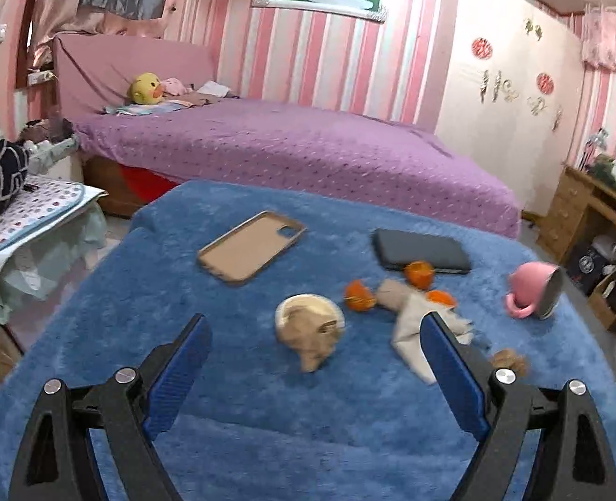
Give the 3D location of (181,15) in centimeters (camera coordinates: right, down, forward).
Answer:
(-114.0, -204.7, 172.5)

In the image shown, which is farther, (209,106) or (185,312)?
(209,106)

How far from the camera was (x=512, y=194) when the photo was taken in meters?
1.008

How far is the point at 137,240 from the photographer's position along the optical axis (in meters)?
0.338

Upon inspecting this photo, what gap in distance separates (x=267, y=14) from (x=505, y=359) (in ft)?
10.424

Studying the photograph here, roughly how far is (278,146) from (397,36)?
7.480ft

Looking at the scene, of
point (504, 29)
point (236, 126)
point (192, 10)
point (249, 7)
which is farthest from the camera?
point (249, 7)

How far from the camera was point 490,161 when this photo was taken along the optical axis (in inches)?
83.79

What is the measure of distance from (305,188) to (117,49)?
1547mm

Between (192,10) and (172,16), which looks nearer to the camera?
(172,16)

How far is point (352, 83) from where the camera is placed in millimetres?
2484

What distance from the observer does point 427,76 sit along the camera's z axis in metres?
2.311

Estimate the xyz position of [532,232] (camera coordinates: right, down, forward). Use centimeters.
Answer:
(207.2, -14.8, 207.6)

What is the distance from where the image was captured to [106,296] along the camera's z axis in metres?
0.249

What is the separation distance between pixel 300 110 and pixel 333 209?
1.768m

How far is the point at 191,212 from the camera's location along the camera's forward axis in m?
0.404

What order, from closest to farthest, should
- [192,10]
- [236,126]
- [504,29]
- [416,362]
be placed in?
[416,362], [236,126], [504,29], [192,10]

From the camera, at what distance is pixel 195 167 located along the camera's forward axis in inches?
40.23

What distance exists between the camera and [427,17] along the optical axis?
1983 mm

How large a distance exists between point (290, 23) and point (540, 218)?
3220 millimetres

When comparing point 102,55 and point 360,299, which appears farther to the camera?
point 102,55

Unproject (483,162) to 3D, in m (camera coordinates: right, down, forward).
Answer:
(1.567, -0.776, 2.144)

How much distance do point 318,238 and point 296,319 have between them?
19.0cm
